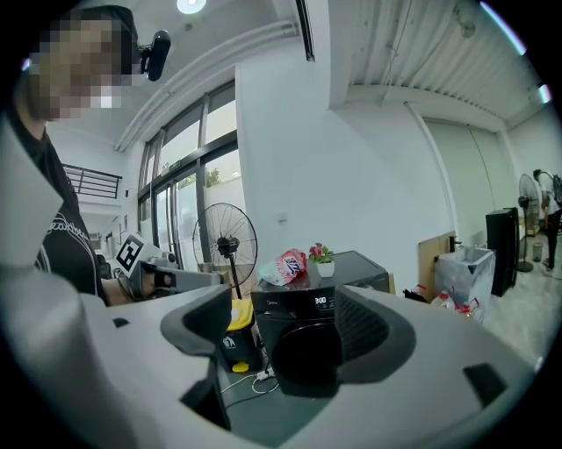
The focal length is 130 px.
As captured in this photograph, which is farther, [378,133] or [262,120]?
[262,120]

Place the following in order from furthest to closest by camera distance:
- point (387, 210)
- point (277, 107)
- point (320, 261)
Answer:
point (277, 107), point (387, 210), point (320, 261)

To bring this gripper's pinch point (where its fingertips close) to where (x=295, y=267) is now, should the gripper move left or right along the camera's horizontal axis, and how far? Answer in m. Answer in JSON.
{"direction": "right", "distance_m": 0.083}

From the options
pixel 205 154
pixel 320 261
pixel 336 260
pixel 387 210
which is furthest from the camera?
pixel 205 154

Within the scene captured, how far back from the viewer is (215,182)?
1.926 metres

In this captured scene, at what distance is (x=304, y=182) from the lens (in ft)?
4.194

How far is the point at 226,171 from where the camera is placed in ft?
6.163

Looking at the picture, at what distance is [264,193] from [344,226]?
2.858ft

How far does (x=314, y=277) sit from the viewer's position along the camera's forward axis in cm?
58.3

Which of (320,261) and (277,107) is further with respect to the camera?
(277,107)

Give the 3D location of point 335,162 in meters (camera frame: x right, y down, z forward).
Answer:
(0.551, -0.606, 1.203)

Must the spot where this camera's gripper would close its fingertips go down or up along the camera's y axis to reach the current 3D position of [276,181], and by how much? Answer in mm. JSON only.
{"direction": "up", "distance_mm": 495}

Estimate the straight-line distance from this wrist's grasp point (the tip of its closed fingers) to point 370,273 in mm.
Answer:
535

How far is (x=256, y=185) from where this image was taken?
140.5 centimetres

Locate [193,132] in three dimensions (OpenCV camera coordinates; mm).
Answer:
(-1782, -1870, 2133)

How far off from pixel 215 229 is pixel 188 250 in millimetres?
789

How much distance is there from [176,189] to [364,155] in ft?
10.051

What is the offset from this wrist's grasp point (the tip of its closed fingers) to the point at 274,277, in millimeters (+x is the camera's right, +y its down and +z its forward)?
(-18, 193, 465)

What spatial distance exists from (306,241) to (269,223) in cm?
41.7

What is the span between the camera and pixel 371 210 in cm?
110.8

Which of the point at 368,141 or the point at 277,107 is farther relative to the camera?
the point at 277,107

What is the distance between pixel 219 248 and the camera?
1.144 meters

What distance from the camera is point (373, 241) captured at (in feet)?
3.595

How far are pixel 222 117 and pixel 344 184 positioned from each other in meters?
2.464

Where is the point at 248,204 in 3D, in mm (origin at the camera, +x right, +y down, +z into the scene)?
(-349, -201, 1420)

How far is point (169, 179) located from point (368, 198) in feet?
11.114

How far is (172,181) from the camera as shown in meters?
2.151
